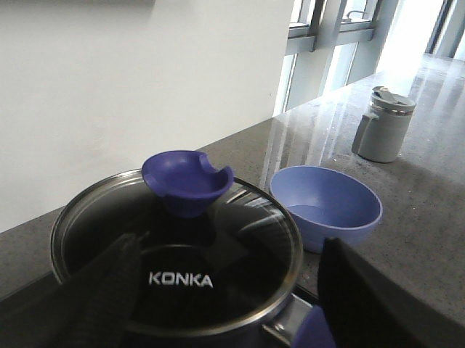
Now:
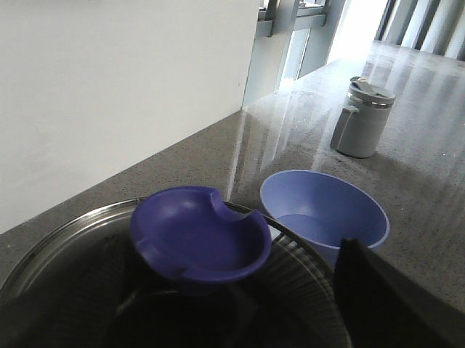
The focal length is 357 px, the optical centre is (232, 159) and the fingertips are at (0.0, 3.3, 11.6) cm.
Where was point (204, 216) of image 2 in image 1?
[193, 169]
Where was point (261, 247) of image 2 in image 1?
[224, 184]
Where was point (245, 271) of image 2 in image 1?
[208, 194]
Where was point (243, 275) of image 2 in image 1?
[206, 196]
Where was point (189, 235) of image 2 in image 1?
[179, 179]
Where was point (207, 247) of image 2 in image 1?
[188, 186]
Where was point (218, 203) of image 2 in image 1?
[204, 161]
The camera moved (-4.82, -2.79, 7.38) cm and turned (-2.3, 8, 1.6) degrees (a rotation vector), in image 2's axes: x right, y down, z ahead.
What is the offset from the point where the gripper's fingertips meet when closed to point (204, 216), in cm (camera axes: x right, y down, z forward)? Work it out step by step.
Match in image 1: (193, 169)
Lens distortion: small
Corrected for the turn = (193, 169) rotated by (2.3, -8, -1.6) degrees = (142, 157)
Parallax in x = 142 - 204 = -62 px
Pixels from centre = 142 - 232 = -90 px
Depth = (focal length × move right - pixels from centre × move ahead) / parallax = (357 × (-4.82) - (-90) × 7.38) / (-62) = (-1720.74 - (-664.2)) / (-62) = -1056.54 / (-62) = 17.0 cm
Right of the camera = (x - centre x) × depth / focal length = (204 - 232) × 17.0 / 357 = -1.3 cm
Down from the camera = (y - centre y) × depth / focal length = (216 - 159) × 17.0 / 357 = 2.7 cm
From the fingertips = (right, down, depth) - fingertips = (-1.3, 2.7, 17.0) - (0.0, 3.3, 11.6) = (-1.3, -0.6, 5.4) cm
Between the fingers? no
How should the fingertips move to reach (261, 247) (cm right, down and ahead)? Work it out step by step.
Match in image 1: (224, 184)
Lens distortion: small
Corrected for the turn = (224, 184) rotated by (2.3, -8, -1.6) degrees = (174, 171)
Parallax in x = 174 - 261 = -87 px
Pixels from centre = 174 - 232 = -58 px
Depth = (focal length × move right - pixels from centre × move ahead) / parallax = (357 × (-4.82) - (-58) × 7.38) / (-87) = (-1720.74 - (-428.04)) / (-87) = -1292.7 / (-87) = 14.9 cm
Right of the camera = (x - centre x) × depth / focal length = (261 - 232) × 14.9 / 357 = 1.2 cm
Down from the camera = (y - centre y) × depth / focal length = (247 - 159) × 14.9 / 357 = 3.7 cm
From the fingertips = (right, down, depth) - fingertips = (1.2, 3.7, 14.9) - (0.0, 3.3, 11.6) = (1.2, 0.4, 3.3) cm
Between the fingers? no
